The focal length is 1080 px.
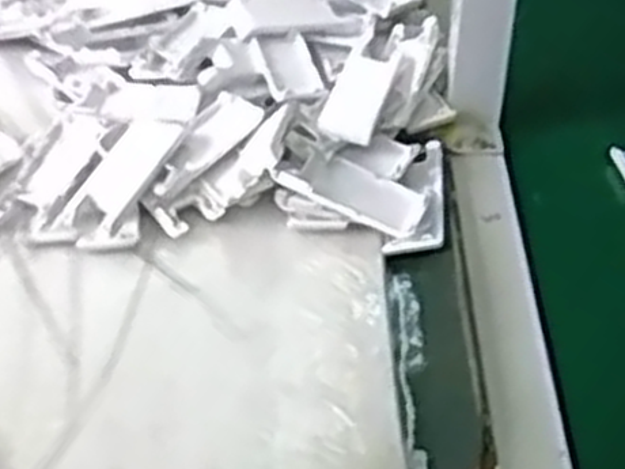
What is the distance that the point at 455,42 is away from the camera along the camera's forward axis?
78.9cm

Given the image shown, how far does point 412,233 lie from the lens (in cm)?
70.1

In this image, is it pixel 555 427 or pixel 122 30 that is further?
pixel 122 30

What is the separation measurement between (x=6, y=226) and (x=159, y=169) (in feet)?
0.34

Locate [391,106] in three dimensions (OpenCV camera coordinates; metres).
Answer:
(0.057, -0.092, 0.774)

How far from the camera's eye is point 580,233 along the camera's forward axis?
2.605 feet

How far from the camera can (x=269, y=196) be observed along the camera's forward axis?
0.72 m

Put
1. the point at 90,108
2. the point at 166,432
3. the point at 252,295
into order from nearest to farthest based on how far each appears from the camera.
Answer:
1. the point at 166,432
2. the point at 252,295
3. the point at 90,108

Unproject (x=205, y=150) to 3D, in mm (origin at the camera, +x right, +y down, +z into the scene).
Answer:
(-73, -58, 745)

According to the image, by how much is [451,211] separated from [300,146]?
112 millimetres

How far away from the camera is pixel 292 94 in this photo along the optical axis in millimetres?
776

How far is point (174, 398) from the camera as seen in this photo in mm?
618

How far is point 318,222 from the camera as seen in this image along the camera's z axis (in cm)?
71.0

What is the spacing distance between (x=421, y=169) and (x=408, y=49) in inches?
4.41

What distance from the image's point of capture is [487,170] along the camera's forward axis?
78.5 centimetres

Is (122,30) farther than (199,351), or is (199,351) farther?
(122,30)

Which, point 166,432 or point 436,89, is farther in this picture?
point 436,89

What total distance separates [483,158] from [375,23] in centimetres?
14.2

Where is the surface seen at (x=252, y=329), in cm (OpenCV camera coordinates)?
(-3.7, 5.8, 66.1)

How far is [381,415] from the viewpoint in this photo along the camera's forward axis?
23.94 inches

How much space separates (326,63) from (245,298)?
21.8 cm

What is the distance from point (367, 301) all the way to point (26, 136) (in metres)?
0.28

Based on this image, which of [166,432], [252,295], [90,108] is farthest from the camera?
[90,108]
